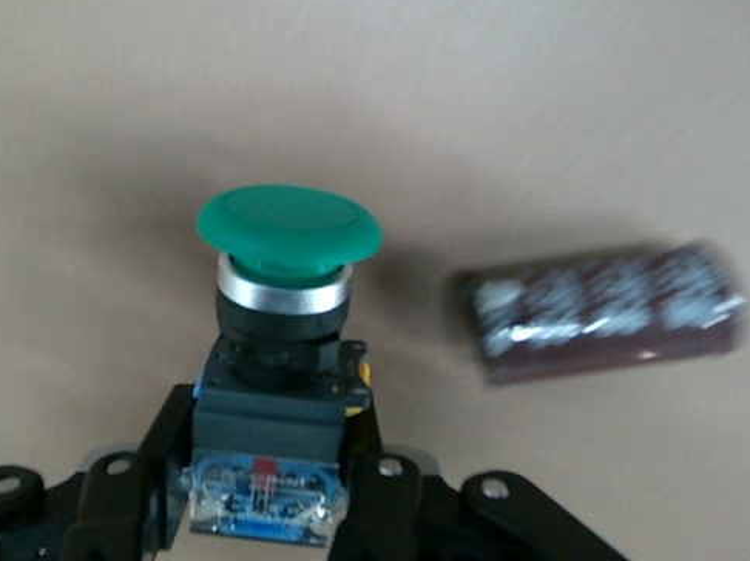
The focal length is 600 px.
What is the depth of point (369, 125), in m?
0.161
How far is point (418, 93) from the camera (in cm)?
15.8
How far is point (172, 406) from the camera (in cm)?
14.4
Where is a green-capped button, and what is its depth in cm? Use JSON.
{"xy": [287, 224], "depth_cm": 12.3}
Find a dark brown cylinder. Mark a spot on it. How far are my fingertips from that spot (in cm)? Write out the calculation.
Where the fingertips would meet: at (274, 423), depth ≈ 16.4 cm
Dark brown cylinder: at (604, 309), depth ≈ 14.1 cm
Ahead = object depth − fingertip depth = 14.1 − 16.4 = -2.3 cm
Right of the fingertips ≈ 8.0 cm
Down from the fingertips ≈ -3.5 cm
Distance = √(ahead² + right² + down²) = √((-2.3)² + 8.0² + (-3.5)²) = 9.0 cm
